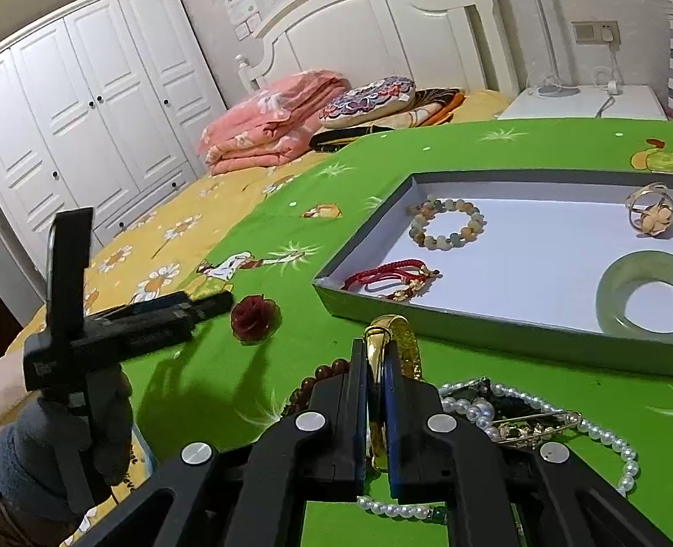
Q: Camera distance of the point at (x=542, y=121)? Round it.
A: It's about 42 centimetres away.
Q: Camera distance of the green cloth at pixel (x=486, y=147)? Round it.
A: It's about 41 centimetres away.
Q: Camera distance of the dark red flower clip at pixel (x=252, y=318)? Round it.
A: It's about 29 centimetres away.
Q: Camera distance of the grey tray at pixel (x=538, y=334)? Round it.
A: It's about 16 centimetres away.
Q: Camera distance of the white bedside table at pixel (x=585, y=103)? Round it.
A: It's about 80 centimetres away.
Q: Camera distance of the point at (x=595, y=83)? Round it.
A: It's about 91 centimetres away.
